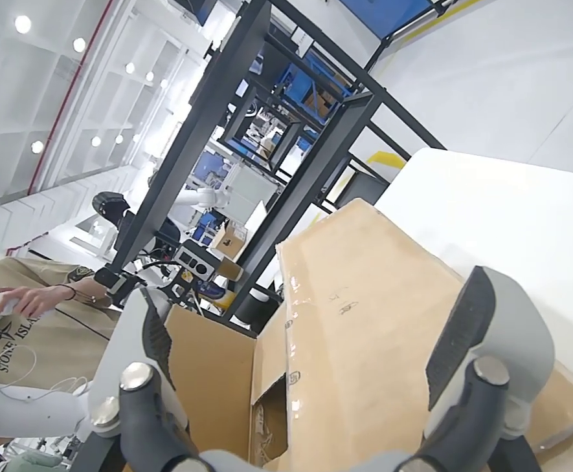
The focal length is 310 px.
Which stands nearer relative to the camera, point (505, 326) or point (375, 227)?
point (505, 326)

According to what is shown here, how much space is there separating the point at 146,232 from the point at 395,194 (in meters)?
0.674

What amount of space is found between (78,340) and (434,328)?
907 millimetres

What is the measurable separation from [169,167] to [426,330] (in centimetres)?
77.4

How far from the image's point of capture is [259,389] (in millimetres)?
320

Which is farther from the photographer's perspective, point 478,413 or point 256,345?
point 256,345

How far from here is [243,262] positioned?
112.1cm

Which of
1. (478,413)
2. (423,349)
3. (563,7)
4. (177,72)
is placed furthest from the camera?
(177,72)

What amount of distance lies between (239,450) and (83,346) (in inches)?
27.71

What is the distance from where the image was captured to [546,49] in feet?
4.628

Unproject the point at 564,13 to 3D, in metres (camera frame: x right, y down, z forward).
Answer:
(1.414, -1.156, 1.428)

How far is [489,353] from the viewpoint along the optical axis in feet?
0.223

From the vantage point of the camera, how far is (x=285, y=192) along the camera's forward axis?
110.8 centimetres

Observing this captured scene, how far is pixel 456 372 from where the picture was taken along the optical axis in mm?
71

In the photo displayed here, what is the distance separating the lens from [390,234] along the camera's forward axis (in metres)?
0.267

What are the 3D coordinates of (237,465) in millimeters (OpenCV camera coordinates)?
(-10, 45, 59)

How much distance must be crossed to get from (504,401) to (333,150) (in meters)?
0.834

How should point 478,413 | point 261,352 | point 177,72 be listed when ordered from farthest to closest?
point 177,72 → point 261,352 → point 478,413

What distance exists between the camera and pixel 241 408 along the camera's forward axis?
0.319 metres

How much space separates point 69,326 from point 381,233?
2.876ft

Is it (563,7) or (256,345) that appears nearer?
(256,345)

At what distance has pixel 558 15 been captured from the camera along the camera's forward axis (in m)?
1.466

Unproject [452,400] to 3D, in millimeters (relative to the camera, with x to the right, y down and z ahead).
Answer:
(37, 38, 65)
